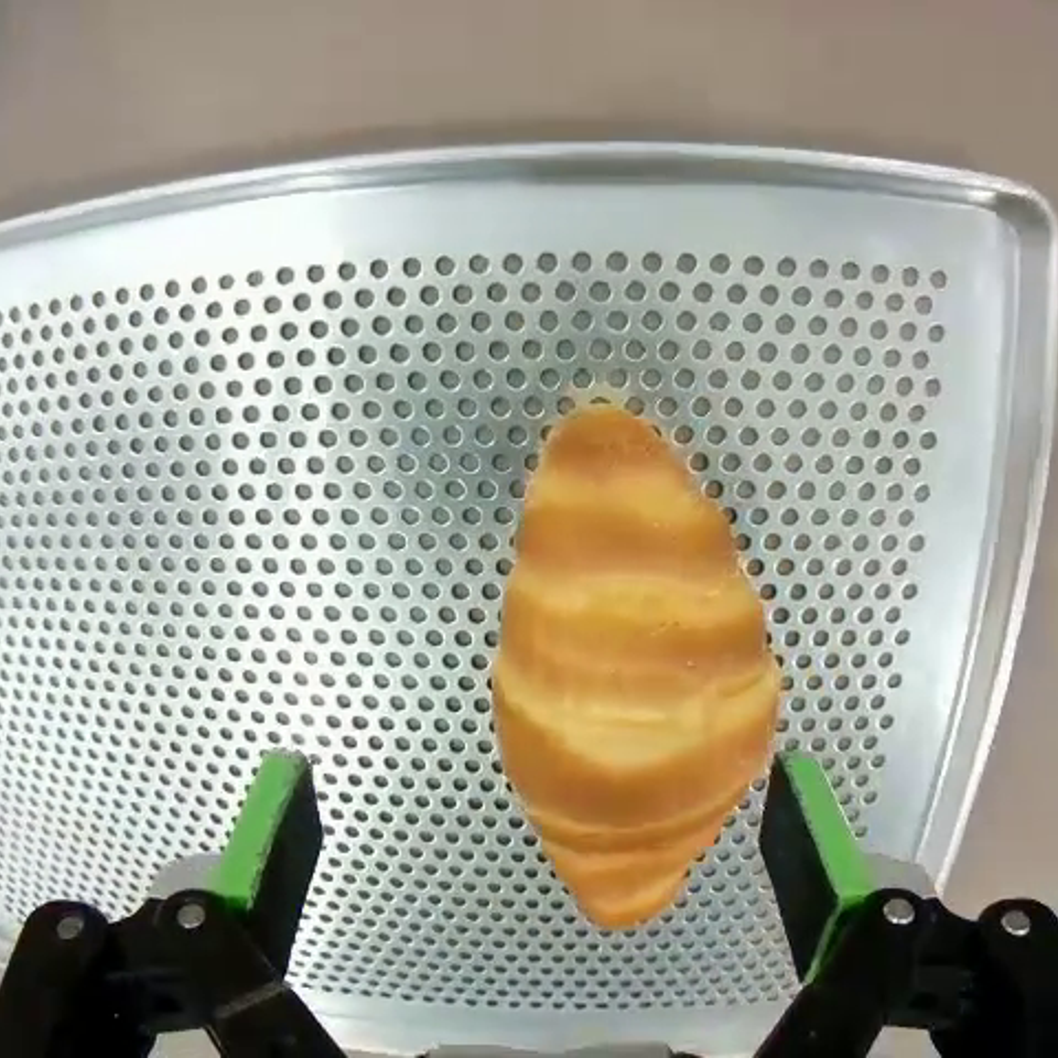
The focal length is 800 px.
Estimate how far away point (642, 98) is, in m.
0.170
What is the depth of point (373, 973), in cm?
26.5
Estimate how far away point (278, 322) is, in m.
0.191
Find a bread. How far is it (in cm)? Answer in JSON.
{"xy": [633, 664], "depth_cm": 16.7}
